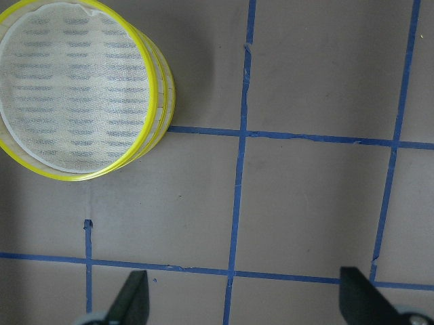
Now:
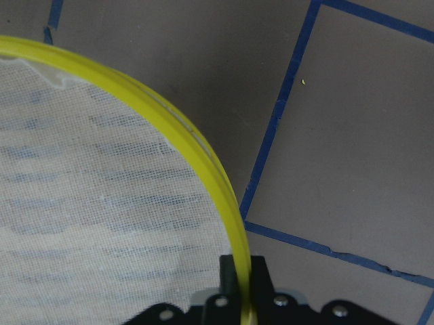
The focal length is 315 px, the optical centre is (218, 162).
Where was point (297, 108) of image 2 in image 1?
[420, 55]
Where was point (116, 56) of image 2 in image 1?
[294, 51]
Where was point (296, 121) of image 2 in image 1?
[422, 63]
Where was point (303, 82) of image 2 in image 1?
[421, 36]
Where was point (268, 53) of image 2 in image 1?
[394, 23]
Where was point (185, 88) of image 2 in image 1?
[343, 60]
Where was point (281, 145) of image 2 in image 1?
[414, 82]
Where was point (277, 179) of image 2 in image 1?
[416, 106]
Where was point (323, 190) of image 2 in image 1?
out of view
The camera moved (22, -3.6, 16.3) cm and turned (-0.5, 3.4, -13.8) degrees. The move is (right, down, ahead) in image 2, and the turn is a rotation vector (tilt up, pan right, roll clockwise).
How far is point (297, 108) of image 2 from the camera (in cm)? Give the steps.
Match in image 1: (420, 55)
Lens distortion: small
With the camera's turn undone = (420, 55) rotated by (0.5, -3.4, 13.8) degrees = (414, 103)
Shift in x = 414 - 297 = 117 px
Pixels from centre = 414 - 218 = 196 px
Depth = (focal length × move right - pixels from centre × move ahead) / shift = (315 × 22 - 196 × 16.3) / 117 = (6930 - 3194.8) / 117 = 3735.2 / 117 = 31.9 cm
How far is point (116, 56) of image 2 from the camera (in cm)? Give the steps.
Match in image 1: (294, 51)
Lens distortion: small
With the camera's turn undone = (294, 51) rotated by (0.5, -3.4, 13.8) degrees = (299, 68)
Shift in x = 299 - 116 = 183 px
Pixels from centre = 299 - 218 = 81 px
Depth = (focal length × move right - pixels from centre × move ahead) / shift = (315 × 22 - 81 × 16.3) / 183 = (6930 - 1320.3) / 183 = 5609.7 / 183 = 30.7 cm
